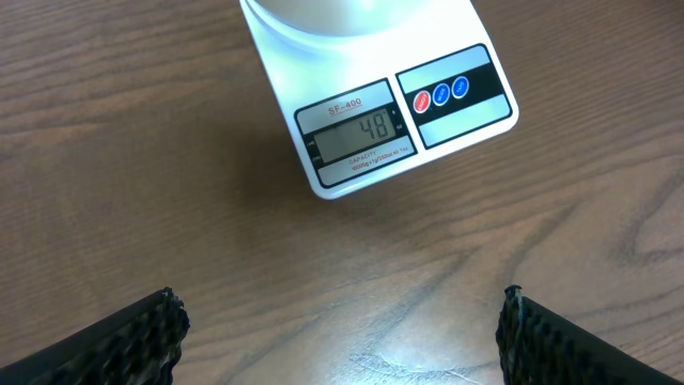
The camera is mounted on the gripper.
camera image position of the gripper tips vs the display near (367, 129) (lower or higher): lower
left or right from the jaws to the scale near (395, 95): right
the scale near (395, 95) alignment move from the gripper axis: right by 4 centimetres / up by 3 centimetres
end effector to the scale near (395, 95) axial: 17 centimetres
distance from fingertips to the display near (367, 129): 15 centimetres
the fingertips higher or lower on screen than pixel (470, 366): higher
